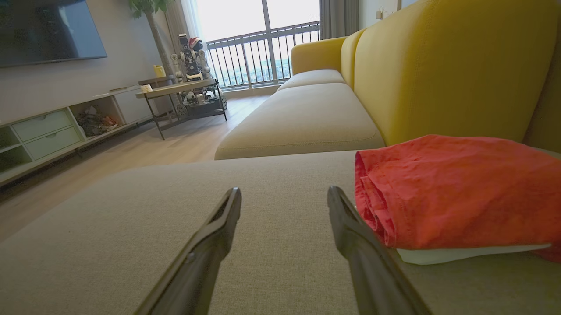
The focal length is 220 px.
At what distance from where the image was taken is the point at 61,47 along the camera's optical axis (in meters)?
2.033

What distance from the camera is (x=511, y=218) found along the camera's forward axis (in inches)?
7.10

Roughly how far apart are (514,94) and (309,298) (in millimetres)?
617

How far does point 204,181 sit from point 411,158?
0.343 metres

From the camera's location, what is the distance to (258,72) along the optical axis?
394.6cm

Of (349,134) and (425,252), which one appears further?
(349,134)

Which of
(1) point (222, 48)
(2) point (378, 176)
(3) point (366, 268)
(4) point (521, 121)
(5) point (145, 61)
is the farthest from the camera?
(1) point (222, 48)

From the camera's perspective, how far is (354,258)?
0.260ft

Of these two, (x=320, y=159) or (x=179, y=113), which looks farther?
(x=179, y=113)

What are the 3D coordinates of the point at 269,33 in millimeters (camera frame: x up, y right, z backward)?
(2086, -185, -3649)

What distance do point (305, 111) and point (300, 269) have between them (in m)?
0.736

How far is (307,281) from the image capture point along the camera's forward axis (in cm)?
20.8

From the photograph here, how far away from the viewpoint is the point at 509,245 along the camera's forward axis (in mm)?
176

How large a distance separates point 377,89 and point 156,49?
11.961 feet

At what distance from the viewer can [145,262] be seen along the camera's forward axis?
0.260 meters

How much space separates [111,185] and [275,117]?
572 millimetres

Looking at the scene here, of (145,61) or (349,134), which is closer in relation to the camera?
(349,134)

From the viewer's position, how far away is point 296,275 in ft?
0.707

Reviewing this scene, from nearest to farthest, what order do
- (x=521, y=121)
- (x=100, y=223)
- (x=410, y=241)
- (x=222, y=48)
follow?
(x=410, y=241) → (x=100, y=223) → (x=521, y=121) → (x=222, y=48)

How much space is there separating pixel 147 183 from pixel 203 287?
474 millimetres

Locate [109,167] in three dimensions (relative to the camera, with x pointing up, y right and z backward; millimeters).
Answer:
(-83, -1390, -1743)

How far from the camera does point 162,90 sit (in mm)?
2046

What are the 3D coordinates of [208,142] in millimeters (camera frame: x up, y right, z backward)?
(124, -622, -1902)
